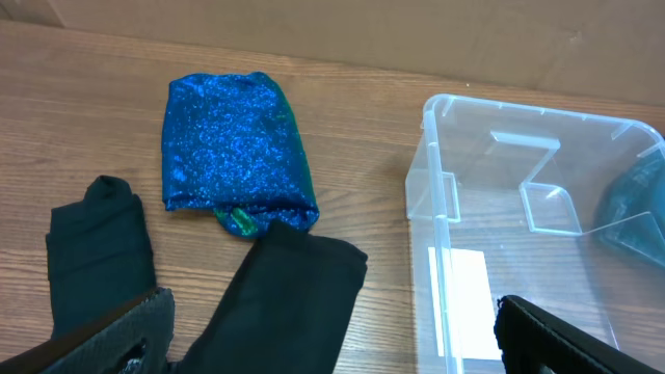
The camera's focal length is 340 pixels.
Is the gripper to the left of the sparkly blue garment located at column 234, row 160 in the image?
No.

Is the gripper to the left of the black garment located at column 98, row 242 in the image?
No.

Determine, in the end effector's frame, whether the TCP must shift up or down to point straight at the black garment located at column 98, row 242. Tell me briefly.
Move the gripper down.

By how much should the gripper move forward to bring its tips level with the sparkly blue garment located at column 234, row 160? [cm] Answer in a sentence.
The sparkly blue garment located at column 234, row 160 lies ahead of the gripper tips, along the gripper axis, by 29.2 cm.

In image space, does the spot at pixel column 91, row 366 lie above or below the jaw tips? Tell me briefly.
In the image, the spot at pixel column 91, row 366 is below the jaw tips.

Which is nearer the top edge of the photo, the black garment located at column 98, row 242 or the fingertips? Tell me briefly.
The black garment located at column 98, row 242 is closer to the top edge than the fingertips.

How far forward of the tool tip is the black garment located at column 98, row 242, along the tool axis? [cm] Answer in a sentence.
Along where the gripper points, the separation between its tips and the black garment located at column 98, row 242 is 21.6 cm.

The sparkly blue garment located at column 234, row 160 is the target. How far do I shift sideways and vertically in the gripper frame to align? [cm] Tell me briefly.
Go 11.5 cm to the left and 7.1 cm down.

